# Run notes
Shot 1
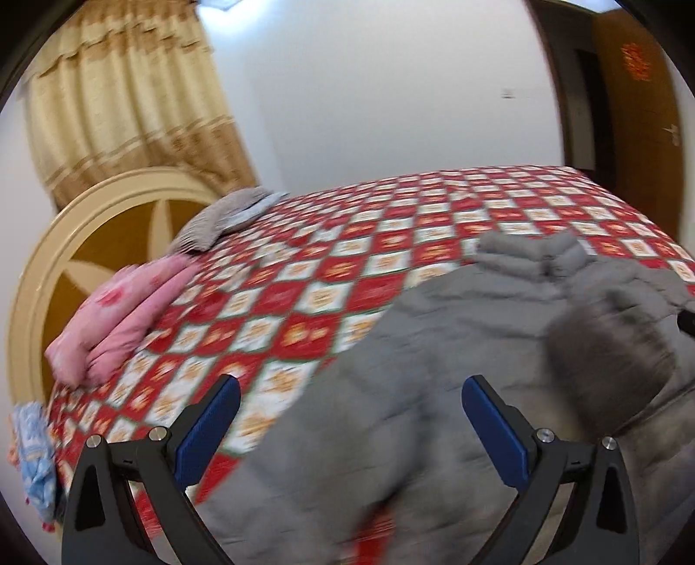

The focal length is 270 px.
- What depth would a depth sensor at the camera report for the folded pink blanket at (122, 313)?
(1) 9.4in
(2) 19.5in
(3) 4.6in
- (2) 19.5in
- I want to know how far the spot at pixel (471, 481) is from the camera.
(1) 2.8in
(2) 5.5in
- (2) 5.5in
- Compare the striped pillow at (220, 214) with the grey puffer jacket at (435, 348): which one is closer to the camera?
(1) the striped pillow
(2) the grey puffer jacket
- (2) the grey puffer jacket
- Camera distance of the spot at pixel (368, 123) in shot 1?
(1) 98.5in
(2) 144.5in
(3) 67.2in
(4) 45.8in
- (3) 67.2in
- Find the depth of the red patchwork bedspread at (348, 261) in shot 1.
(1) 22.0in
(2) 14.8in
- (1) 22.0in
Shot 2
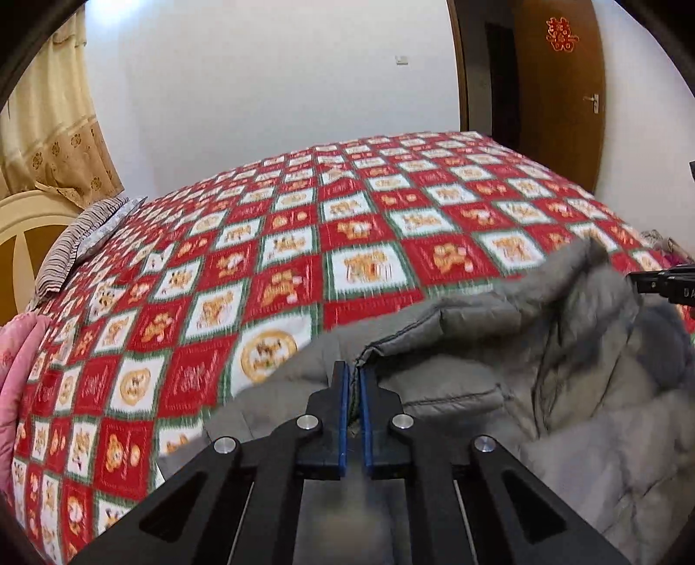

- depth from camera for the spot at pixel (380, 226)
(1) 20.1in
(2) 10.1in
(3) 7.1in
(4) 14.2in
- (4) 14.2in
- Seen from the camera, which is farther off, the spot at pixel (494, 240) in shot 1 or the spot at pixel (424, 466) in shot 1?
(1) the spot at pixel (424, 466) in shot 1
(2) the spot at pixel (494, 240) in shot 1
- (2) the spot at pixel (494, 240) in shot 1
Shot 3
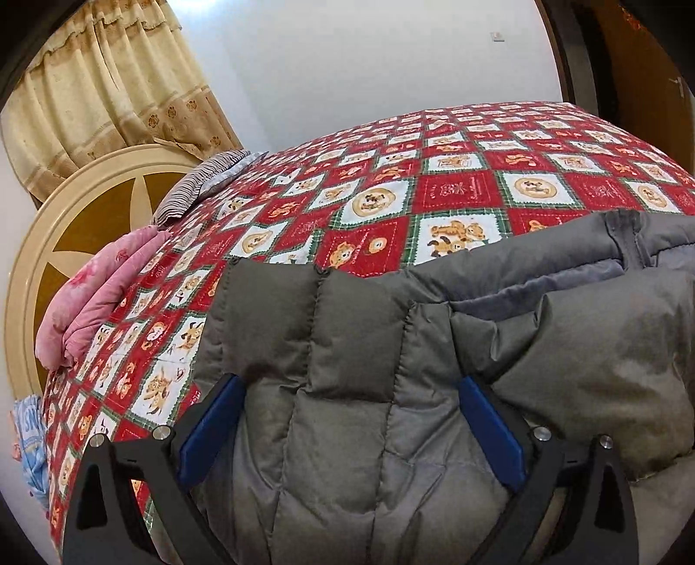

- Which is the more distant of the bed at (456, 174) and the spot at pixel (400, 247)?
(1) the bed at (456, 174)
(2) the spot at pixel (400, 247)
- (1) the bed at (456, 174)
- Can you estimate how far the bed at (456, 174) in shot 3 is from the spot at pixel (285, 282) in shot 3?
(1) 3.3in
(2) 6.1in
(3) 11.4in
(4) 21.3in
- (3) 11.4in
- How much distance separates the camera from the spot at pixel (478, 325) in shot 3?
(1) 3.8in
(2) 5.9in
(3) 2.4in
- (1) 3.8in
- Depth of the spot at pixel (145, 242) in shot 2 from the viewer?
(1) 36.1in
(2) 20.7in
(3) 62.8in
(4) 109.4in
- (2) 20.7in
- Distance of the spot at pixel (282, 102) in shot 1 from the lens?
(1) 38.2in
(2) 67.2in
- (2) 67.2in
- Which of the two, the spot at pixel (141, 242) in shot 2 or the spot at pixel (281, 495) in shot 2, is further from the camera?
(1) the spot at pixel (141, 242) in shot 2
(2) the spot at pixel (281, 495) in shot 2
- (1) the spot at pixel (141, 242) in shot 2
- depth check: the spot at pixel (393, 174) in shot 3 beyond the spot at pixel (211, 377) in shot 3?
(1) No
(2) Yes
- (2) Yes
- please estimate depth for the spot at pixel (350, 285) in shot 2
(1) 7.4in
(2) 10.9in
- (2) 10.9in
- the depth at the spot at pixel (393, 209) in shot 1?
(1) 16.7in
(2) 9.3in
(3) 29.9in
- (3) 29.9in
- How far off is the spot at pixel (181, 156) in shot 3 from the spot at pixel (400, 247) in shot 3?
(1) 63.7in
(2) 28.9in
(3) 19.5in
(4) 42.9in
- (1) 63.7in
